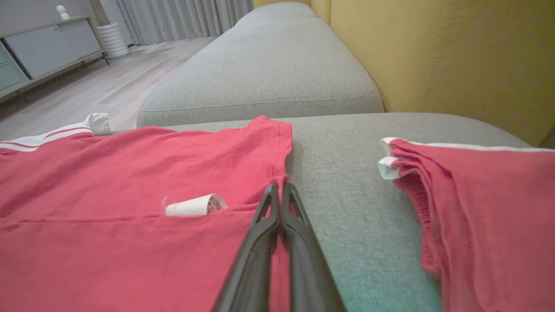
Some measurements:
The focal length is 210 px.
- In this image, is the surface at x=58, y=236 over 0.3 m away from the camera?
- no
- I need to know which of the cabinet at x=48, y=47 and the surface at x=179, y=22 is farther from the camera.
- the surface at x=179, y=22
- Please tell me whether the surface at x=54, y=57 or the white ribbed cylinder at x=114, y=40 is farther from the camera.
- the white ribbed cylinder at x=114, y=40
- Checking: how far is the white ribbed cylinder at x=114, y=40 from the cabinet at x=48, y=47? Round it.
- approx. 0.9 m
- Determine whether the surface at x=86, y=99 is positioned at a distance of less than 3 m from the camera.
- yes
